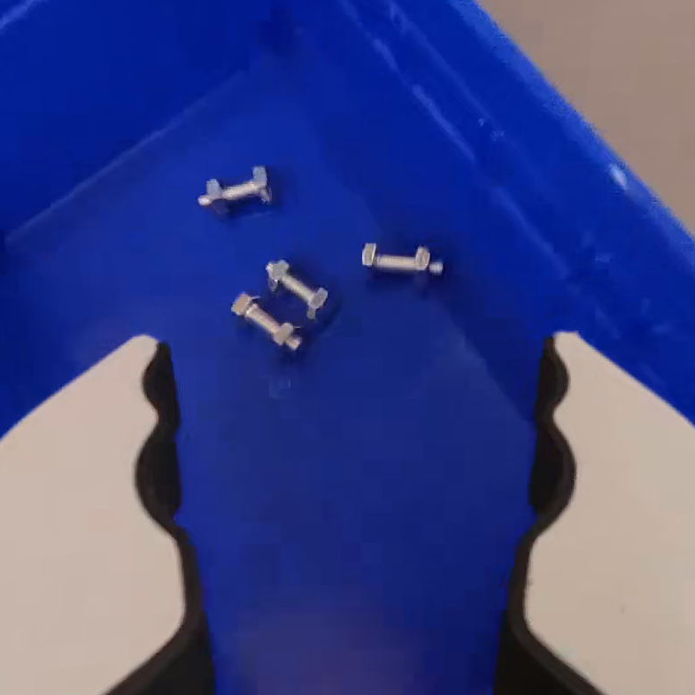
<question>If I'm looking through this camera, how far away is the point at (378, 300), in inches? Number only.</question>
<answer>10.8</answer>
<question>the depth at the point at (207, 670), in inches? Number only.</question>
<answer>2.9</answer>
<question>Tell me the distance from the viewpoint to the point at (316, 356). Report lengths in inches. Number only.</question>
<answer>10.7</answer>
